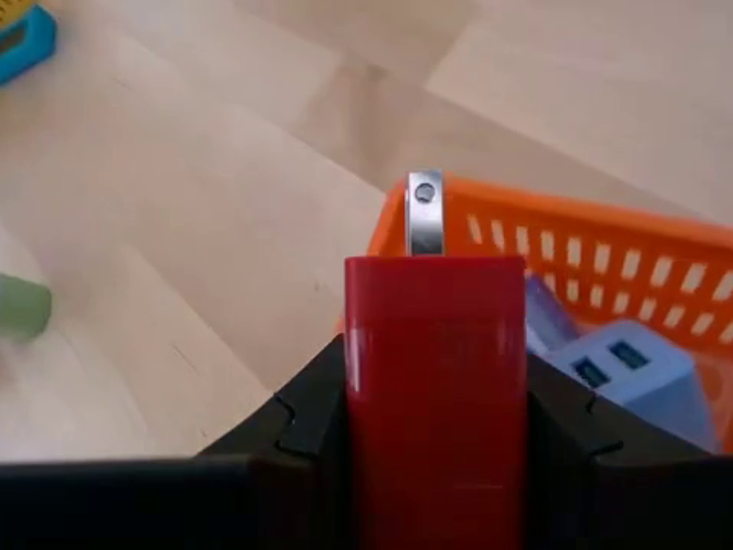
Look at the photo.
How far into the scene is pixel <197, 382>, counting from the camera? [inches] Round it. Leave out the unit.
9

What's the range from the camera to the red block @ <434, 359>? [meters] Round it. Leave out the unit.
0.07

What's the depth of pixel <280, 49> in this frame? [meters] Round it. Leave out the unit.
0.26

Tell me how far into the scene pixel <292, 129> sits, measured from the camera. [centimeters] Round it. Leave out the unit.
24

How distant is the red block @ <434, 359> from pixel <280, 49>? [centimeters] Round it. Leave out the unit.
23

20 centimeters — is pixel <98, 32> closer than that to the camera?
No

